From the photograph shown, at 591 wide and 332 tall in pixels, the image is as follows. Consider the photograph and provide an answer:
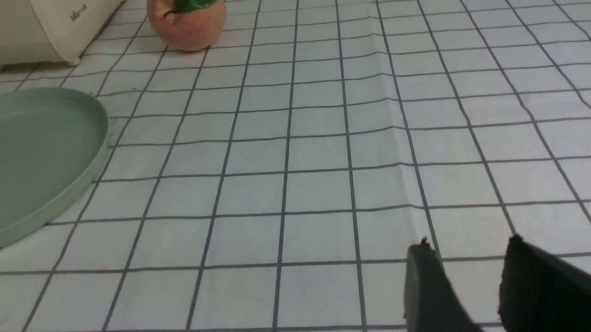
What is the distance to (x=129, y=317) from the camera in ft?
0.787

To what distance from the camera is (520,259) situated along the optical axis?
0.100 meters

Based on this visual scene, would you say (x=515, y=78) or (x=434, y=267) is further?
(x=515, y=78)

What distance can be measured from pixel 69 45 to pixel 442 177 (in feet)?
1.272

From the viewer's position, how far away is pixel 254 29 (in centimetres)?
47.7

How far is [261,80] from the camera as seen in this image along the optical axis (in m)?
0.401

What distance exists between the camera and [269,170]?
312 mm

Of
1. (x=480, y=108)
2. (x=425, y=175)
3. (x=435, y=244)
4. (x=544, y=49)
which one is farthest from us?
(x=544, y=49)

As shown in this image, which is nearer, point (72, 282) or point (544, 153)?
point (72, 282)

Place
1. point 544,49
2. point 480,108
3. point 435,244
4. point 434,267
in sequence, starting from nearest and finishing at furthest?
point 434,267, point 435,244, point 480,108, point 544,49

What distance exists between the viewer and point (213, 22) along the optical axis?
0.422 metres

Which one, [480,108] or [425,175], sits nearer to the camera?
[425,175]

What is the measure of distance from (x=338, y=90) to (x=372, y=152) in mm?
88

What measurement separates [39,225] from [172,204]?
0.090 metres

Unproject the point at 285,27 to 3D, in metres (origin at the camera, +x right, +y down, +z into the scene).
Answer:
(-0.021, -0.165, 0.474)

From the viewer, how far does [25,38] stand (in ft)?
1.318

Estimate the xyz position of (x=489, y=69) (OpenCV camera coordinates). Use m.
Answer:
(0.165, -0.093, 0.375)

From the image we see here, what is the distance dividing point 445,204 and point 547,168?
7.8 cm

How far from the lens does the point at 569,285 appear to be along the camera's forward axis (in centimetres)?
8.4

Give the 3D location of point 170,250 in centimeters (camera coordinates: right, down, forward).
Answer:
(-8.6, 4.9, 27.0)

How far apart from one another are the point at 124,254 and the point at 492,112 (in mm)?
291

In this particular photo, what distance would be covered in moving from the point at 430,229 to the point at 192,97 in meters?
0.247

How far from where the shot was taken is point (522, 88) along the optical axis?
0.352 m
